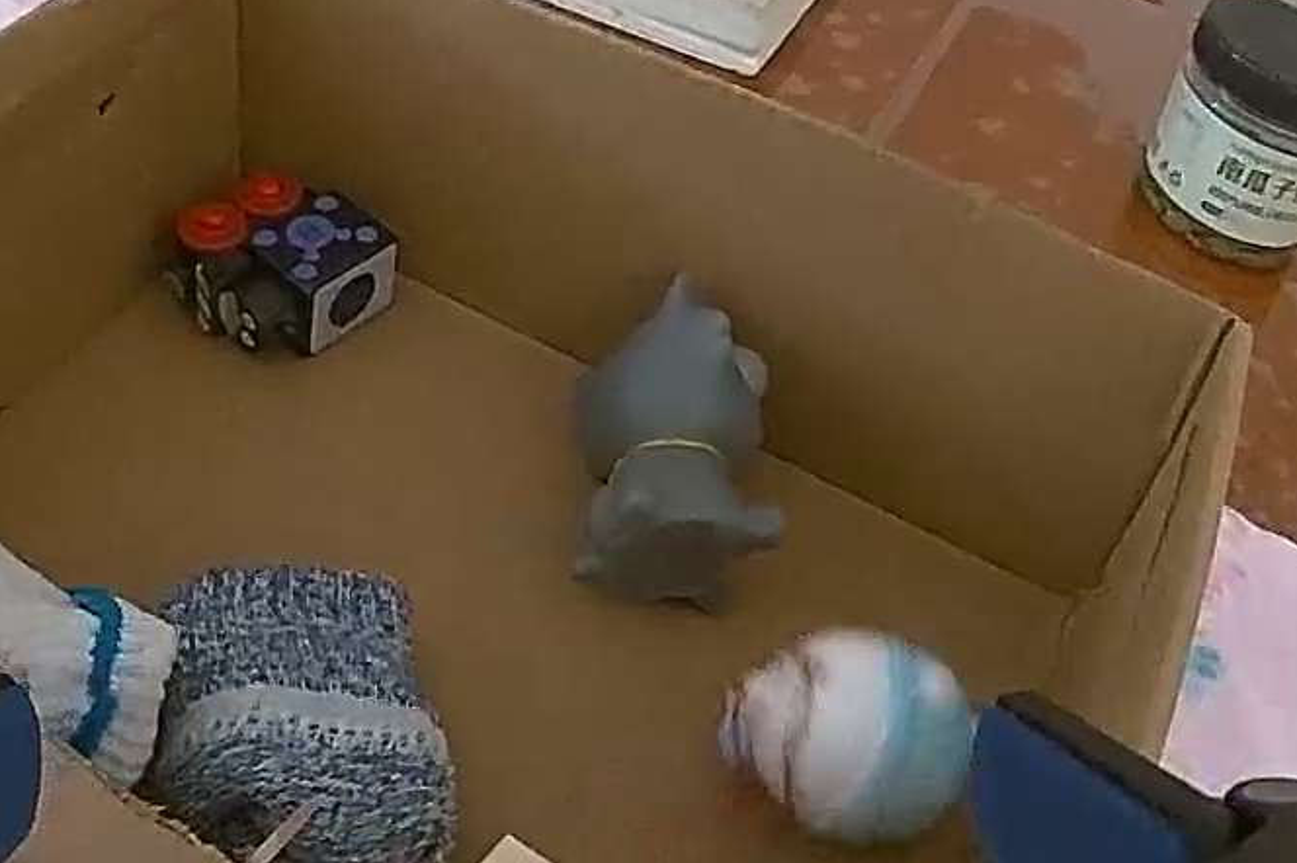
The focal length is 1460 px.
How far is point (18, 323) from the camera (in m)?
0.37
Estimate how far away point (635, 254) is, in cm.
37.6
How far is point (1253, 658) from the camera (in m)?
0.36
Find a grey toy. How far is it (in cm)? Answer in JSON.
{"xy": [663, 418], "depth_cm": 34.9}
